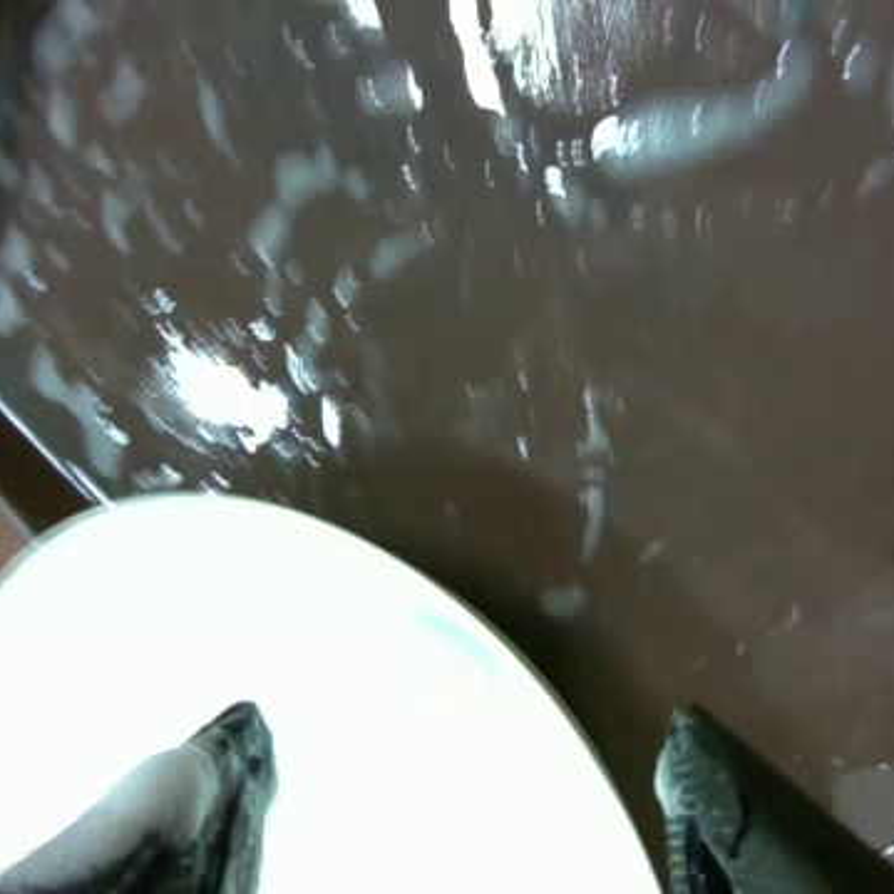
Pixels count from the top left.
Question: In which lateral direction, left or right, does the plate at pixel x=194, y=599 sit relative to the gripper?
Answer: left

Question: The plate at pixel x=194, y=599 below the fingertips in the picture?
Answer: no

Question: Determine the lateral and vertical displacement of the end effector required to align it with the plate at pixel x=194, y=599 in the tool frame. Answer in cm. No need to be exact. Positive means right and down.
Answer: [-6, 4]

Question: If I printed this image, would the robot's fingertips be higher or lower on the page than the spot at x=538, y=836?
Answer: higher

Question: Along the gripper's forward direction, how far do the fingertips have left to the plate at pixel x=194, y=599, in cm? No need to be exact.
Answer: 8

